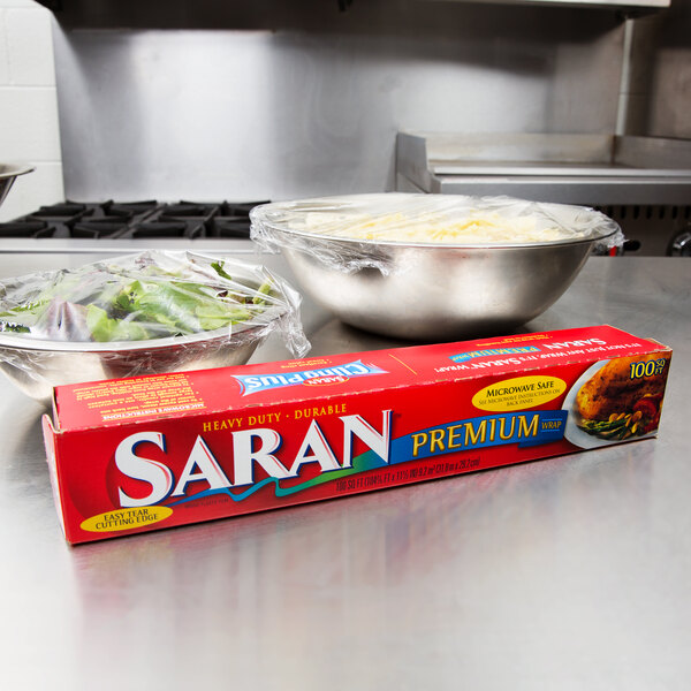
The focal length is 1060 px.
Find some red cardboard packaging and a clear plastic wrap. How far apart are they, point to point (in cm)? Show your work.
Red cardboard packaging: pixel (338, 423), depth ~ 57.9 cm
Clear plastic wrap: pixel (420, 227), depth ~ 77.9 cm
Offset across the image ~ 14.3 cm
Depth offset = 77.9 - 57.9 = 20.0 cm
Distance = sqrt(offset across the image**2 + depth offset**2) = sqrt(14.3**2 + 20.0**2) = 24.6 cm
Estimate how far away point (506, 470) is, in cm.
62.2
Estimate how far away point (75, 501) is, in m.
0.547
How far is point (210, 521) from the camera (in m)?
0.575
